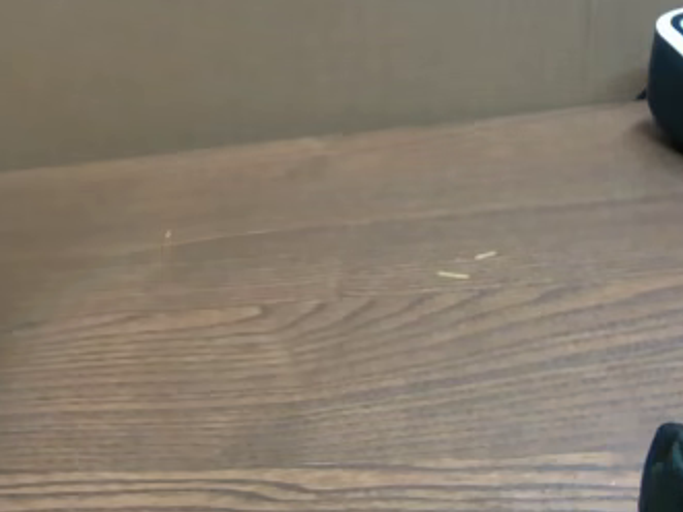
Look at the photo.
<question>So is the spot at pixel (38,83) further from the camera than 10 inches, would you say?
(1) No
(2) Yes</question>
<answer>(2) Yes</answer>
<question>From the camera, how far is the spot at pixel (374,126)?
(1) 25 inches
(2) 14 inches
(3) 7 inches
(4) 4 inches</question>
<answer>(1) 25 inches</answer>
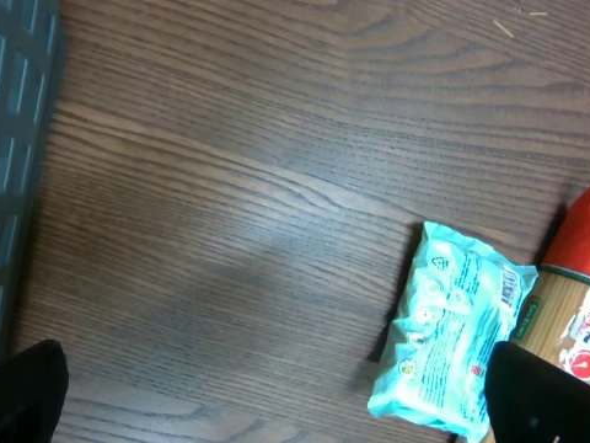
<question>So is the spot at pixel (413,230) further from the camera than 20 inches, would you say?
(1) Yes
(2) No</question>
<answer>(2) No</answer>
<question>From the camera, how far is the spot at pixel (300,54)?
(1) 10 inches
(2) 5 inches</question>
<answer>(1) 10 inches</answer>
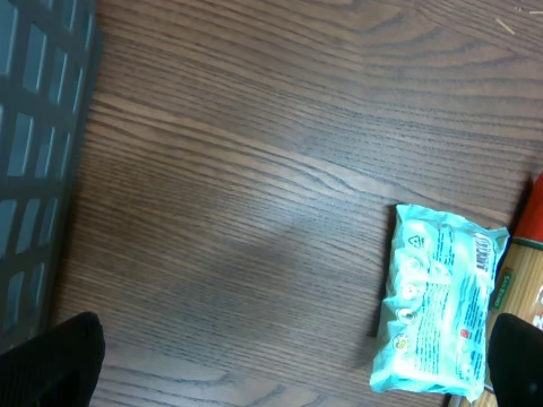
<question>So is the spot at pixel (46,310) further from the camera than 20 inches, would you say?
(1) Yes
(2) No</question>
<answer>(2) No</answer>
<question>From the camera, how far is the spot at pixel (15,132)?
(1) 6 inches
(2) 11 inches
(3) 2 inches
(4) 3 inches</question>
<answer>(1) 6 inches</answer>
